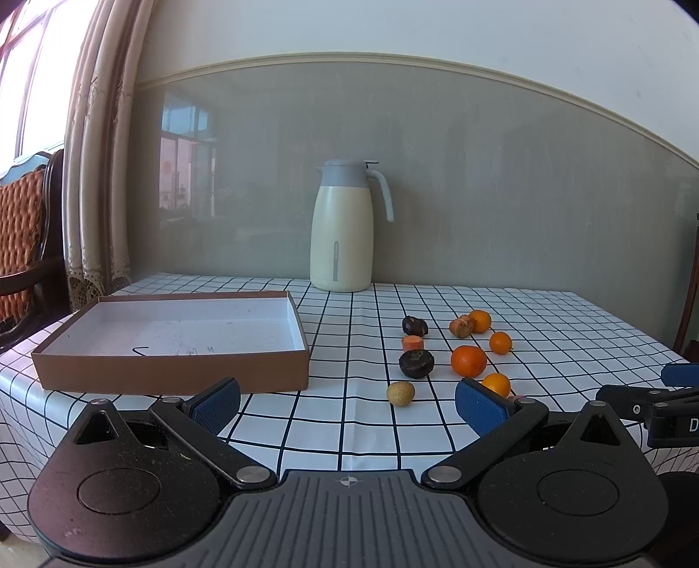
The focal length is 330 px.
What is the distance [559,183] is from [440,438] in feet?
2.540

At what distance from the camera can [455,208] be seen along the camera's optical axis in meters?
0.727

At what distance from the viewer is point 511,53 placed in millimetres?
603

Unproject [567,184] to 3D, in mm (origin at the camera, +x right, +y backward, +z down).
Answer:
(583, -692, -313)

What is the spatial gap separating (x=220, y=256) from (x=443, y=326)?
22.01 inches

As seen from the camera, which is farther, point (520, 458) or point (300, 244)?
point (300, 244)

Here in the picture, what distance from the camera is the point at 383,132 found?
68.2 centimetres

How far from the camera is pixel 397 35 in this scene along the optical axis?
61.0 centimetres

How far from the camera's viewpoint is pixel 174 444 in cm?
7.4

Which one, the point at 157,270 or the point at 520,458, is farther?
the point at 157,270

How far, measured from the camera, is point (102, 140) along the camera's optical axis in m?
0.578

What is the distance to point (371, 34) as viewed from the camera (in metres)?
0.612

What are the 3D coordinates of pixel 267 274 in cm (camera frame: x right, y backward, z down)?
(-20.2, -78.0, -6.6)

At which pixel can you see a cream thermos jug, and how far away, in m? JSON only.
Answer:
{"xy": [343, 227], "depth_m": 0.632}

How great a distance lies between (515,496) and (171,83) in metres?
1.006

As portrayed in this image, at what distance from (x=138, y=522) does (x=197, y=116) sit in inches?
34.83

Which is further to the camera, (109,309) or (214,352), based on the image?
(109,309)

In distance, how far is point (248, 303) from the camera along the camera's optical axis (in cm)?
49.0

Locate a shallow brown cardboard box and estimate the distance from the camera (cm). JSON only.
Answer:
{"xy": [175, 345], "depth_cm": 38.9}
